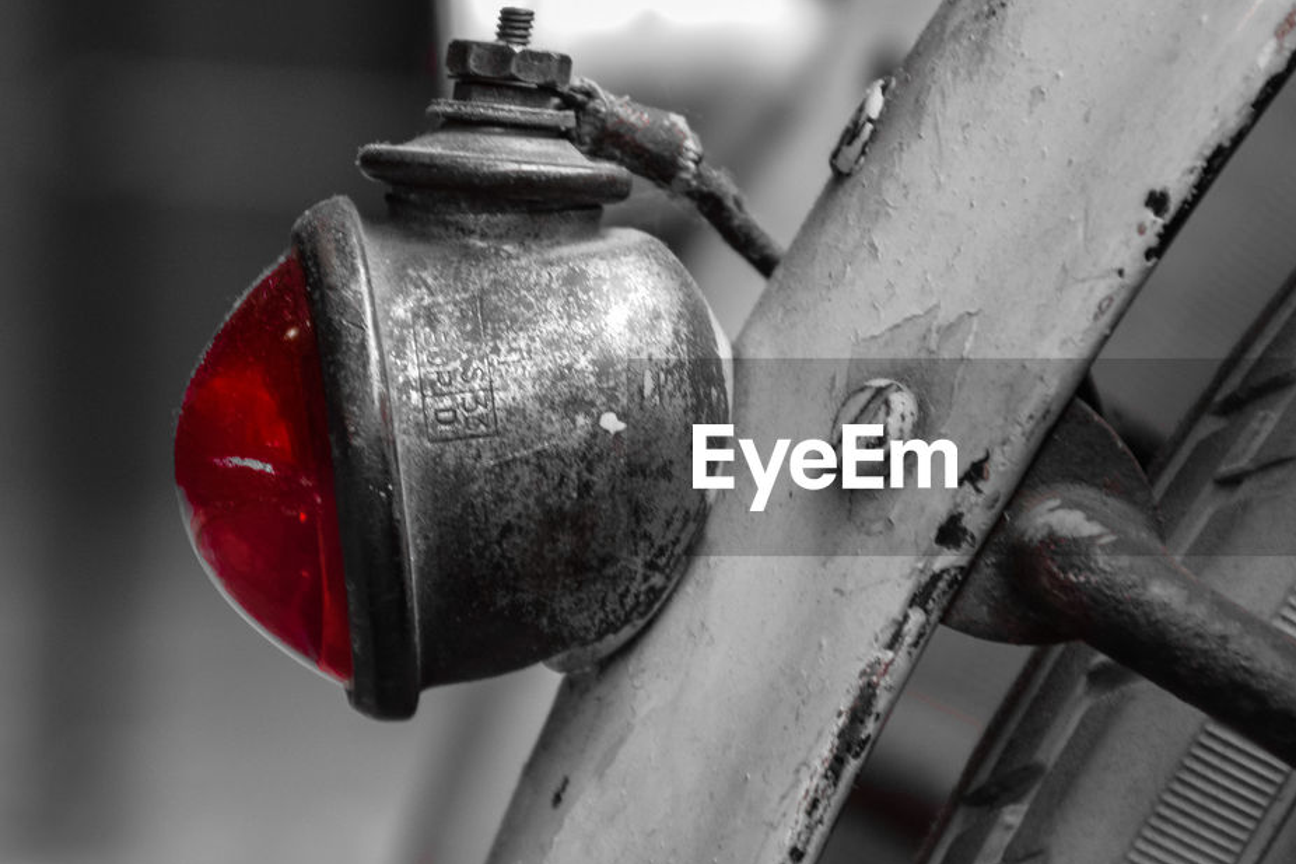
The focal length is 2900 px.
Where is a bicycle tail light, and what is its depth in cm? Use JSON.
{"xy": [454, 406], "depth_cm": 24.1}
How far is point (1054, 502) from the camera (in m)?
0.249
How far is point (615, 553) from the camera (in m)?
0.252
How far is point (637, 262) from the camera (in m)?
0.256
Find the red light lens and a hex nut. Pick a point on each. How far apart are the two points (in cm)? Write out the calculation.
Red light lens: pixel (268, 474), depth ≈ 24.7 cm
Hex nut: pixel (505, 65), depth ≈ 25.8 cm
Difference in the image plane ≈ 4.1 cm
Depth difference = 25.8 - 24.7 = 1.1 cm
Total distance = √(difference in the image plane² + depth difference²) = √(4.1² + 1.1²) = 4.2 cm
